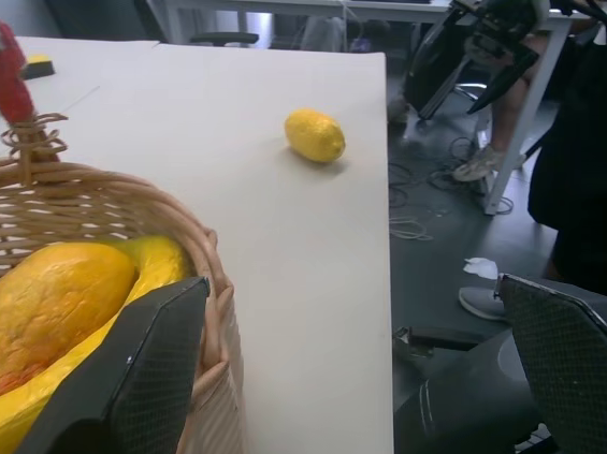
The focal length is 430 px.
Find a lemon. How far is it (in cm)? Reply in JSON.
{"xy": [314, 134], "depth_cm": 40.4}
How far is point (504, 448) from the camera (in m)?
0.387
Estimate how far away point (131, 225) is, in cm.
21.9
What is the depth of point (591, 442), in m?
0.070
